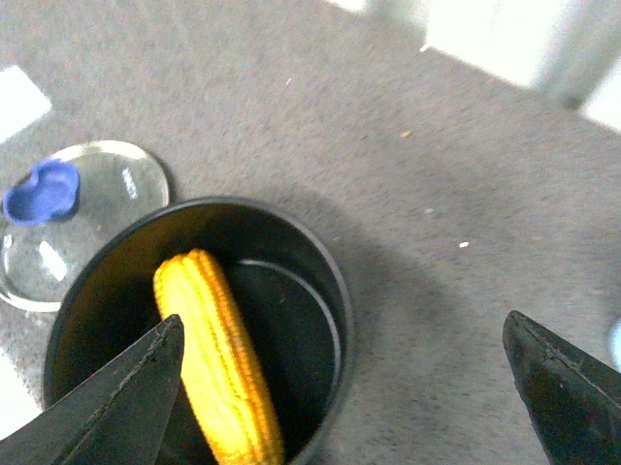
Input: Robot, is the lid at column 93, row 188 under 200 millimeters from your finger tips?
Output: no
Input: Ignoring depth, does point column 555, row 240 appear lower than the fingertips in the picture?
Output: no
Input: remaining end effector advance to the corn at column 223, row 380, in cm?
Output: 8.1 centimeters
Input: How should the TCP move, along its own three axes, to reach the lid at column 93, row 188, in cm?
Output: left 21.3 centimeters; down 7.1 centimeters; forward 25.9 centimeters
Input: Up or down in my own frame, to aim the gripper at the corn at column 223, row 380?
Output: down
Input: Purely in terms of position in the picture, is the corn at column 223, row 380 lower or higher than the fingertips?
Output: lower
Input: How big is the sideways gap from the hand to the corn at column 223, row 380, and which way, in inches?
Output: left 2.4 inches
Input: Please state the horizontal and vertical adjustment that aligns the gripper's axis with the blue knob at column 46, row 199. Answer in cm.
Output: left 22.5 centimeters; down 6.0 centimeters
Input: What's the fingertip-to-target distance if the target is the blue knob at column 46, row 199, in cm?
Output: 31.3 centimeters
